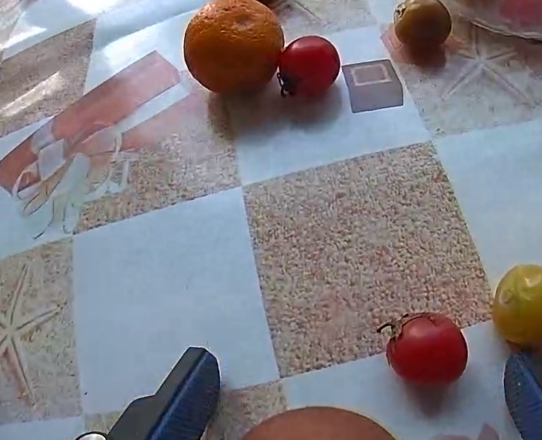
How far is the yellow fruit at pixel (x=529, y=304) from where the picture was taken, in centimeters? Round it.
10
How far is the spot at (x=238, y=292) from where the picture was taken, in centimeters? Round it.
13
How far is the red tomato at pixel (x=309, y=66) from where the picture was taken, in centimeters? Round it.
15
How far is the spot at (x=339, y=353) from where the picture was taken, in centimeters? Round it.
12
